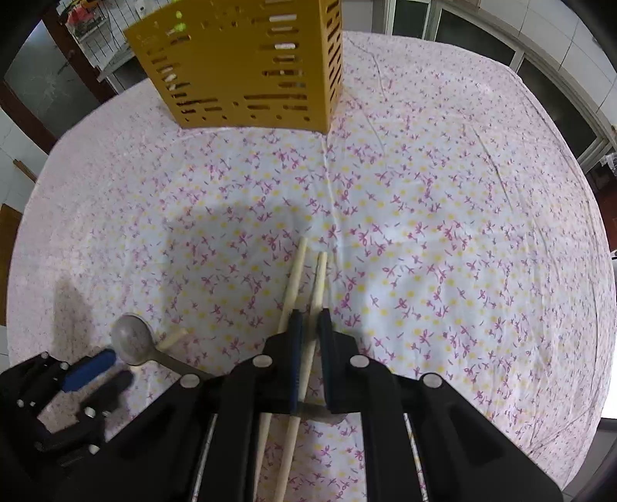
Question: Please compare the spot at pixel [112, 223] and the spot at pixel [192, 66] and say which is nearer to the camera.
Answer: The spot at pixel [192, 66]

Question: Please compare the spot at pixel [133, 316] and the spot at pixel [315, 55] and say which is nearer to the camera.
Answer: The spot at pixel [315, 55]

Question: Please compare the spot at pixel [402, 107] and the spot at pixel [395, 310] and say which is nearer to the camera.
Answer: The spot at pixel [395, 310]

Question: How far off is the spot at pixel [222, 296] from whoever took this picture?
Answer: ~137 mm

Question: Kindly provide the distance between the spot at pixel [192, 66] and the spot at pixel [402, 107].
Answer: ~178 mm

